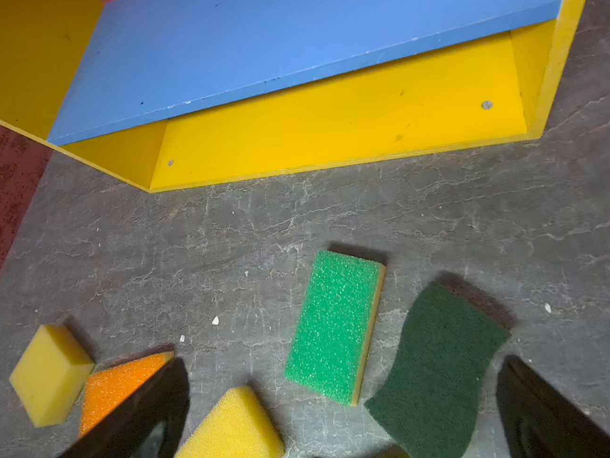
Question: Give me the side offset to the orange-topped sponge at (115, 382), measured from the fingertips. Reply in plain English.
Answer: Something like 9.7 in left.

Question: Where do I need to move, side to side and up and down, to be pointing at the blue board at (313, 1)? Reply in plain English.
Answer: 0.6 in left and 4.1 in up in the end effector's frame.

Question: Forward gap along the tool axis between gripper tips and the orange-topped sponge at (115, 382)? Reply in plain English.
Answer: Approximately 6.8 in.

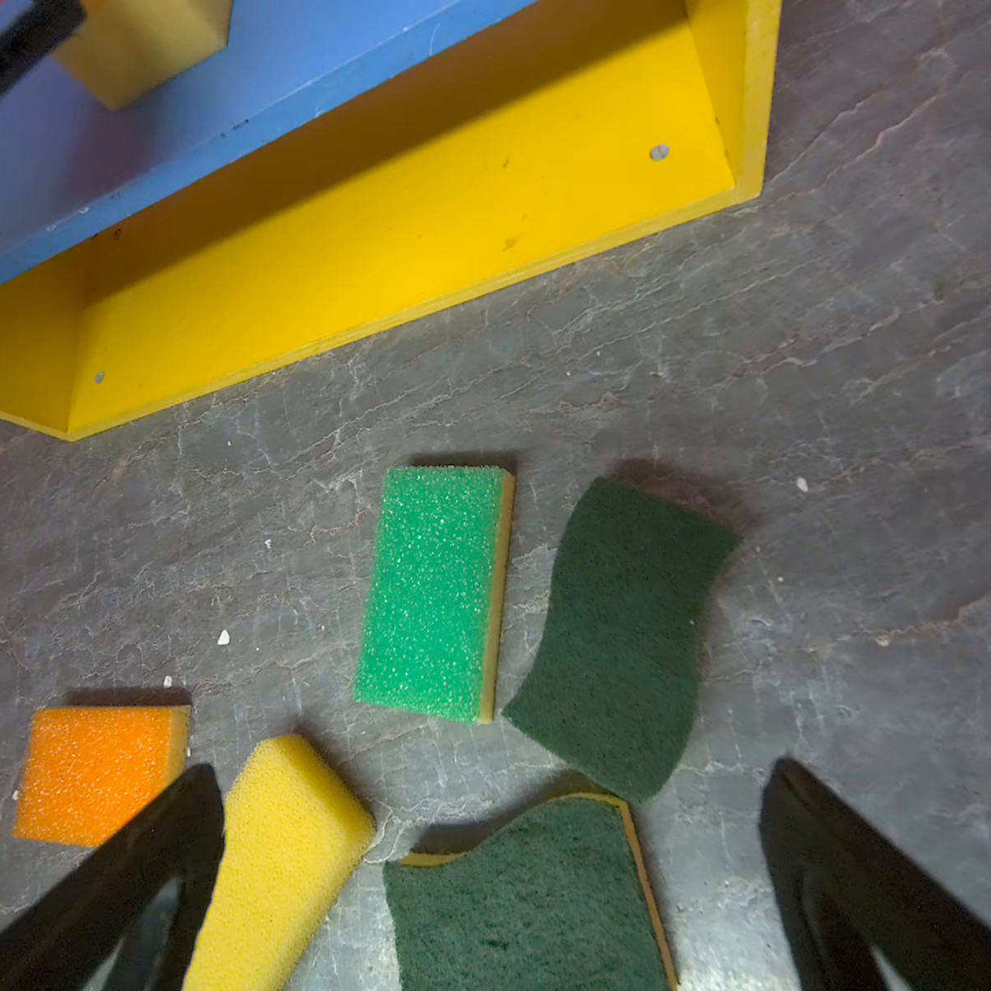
Question: Give me the side offset to the dark green wavy sponge at (534, 910), measured from the fingertips. Reply in plain English.
Answer: Something like 0.9 in right.

Question: Where do I need to move, side to side and up and down, to be pointing at the yellow sponge at (298, 831)? Reply in plain English.
Answer: 3.4 in left and 6.6 in down in the end effector's frame.

Question: Forward gap along the tool axis between gripper tips and the dark green wavy sponge at (534, 910)? Reply in plain English.
Answer: Approximately 2.5 in.

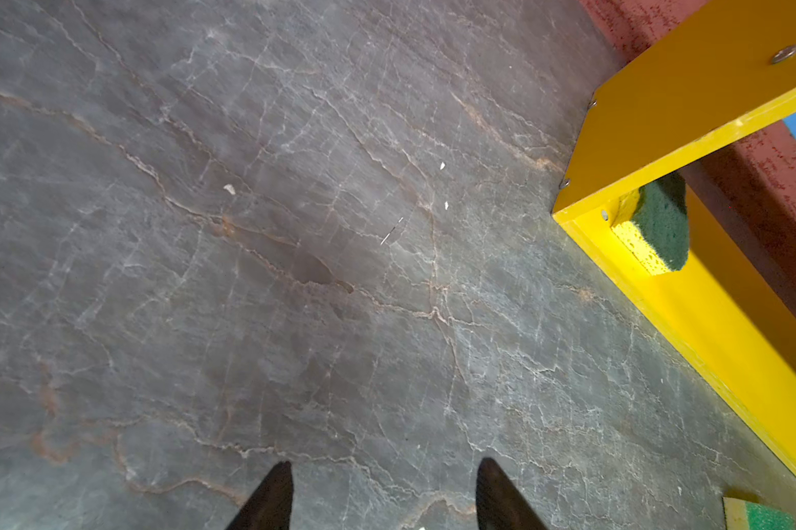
Question: Give me the side offset to the shelved dark green sponge at (649, 226), measured from the fingertips. Reply in plain English.
Answer: Something like 9.0 in right.

Question: Forward gap along the tool axis between gripper tips and the shelved dark green sponge at (649, 226)? Reply in plain English.
Answer: Approximately 8.6 in.

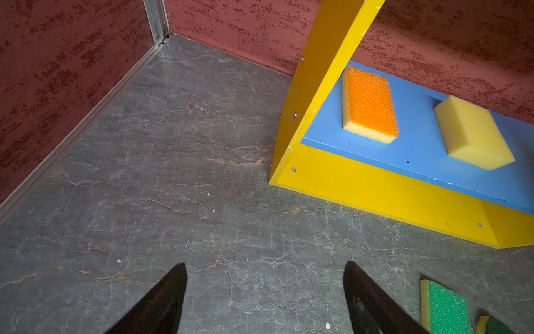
Question: Give me the side offset to the blue board at (416, 157), measured from the fingertips. Reply in plain English.
Answer: Something like 8.5 in right.

Question: Forward gap along the tool axis between gripper tips and the blue board at (416, 157)? Reply in plain English.
Answer: Approximately 7.0 in.

